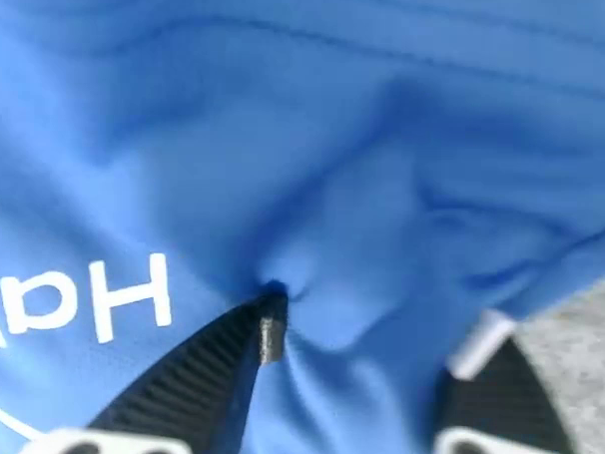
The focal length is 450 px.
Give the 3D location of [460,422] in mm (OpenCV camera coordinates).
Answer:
(29, 36, 82)

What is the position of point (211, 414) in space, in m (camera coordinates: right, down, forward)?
(-0.018, 0.036, 0.088)

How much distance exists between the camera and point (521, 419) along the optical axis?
8.1cm

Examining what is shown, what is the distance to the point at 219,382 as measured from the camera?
0.095m

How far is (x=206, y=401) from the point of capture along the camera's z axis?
9.0 cm

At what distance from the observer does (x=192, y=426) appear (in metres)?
0.084

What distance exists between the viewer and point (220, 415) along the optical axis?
8.8 centimetres

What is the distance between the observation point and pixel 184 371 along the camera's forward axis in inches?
3.79

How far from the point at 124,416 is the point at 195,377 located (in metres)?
0.016

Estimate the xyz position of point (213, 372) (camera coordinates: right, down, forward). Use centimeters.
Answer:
(-1.9, 3.1, 9.7)

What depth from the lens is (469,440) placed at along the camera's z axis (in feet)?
0.251

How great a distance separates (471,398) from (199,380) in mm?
55

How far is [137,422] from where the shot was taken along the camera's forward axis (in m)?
0.082

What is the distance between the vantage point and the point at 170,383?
0.093 metres
